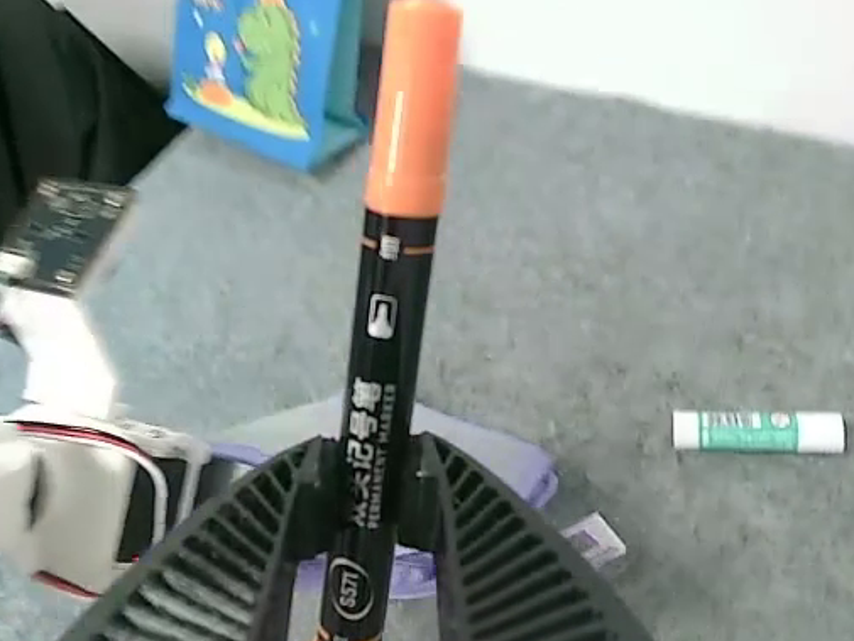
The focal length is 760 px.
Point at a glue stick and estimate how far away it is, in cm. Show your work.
Position in the image: (760, 428)
Endpoints: (759, 454), (760, 411)
Size in the image = sqrt((760 - 759)**2 + (454 - 411)**2) = 43 px
Physical size ~ 2.3 cm
Depth = focal length * physical size / size in the image = 760 * 2.3 / 43 = 40.7 cm
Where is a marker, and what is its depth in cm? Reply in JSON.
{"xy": [386, 318], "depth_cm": 12.4}
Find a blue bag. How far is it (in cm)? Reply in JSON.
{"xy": [264, 31], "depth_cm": 65.1}
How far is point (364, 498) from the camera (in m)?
0.13
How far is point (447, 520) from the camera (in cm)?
11.2
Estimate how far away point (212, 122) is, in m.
0.73
